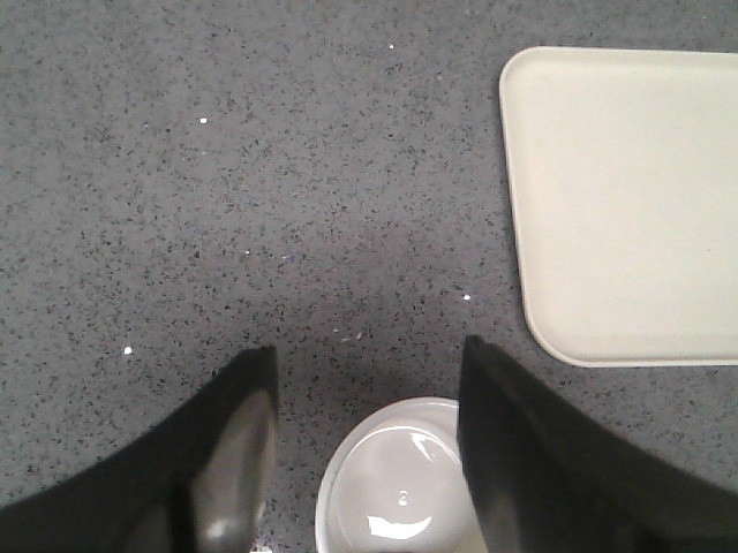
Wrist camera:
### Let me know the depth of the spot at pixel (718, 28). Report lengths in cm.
~43.6 cm

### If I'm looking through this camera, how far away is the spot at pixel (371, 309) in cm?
~34.2 cm

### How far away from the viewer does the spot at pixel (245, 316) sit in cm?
~33.3 cm

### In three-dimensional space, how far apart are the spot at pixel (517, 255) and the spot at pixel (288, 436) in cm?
~17.7 cm

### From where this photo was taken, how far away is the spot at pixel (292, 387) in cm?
~32.2 cm

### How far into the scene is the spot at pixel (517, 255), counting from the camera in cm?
~36.1 cm

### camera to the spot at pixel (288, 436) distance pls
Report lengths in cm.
~31.4 cm

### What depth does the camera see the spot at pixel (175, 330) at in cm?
~32.6 cm

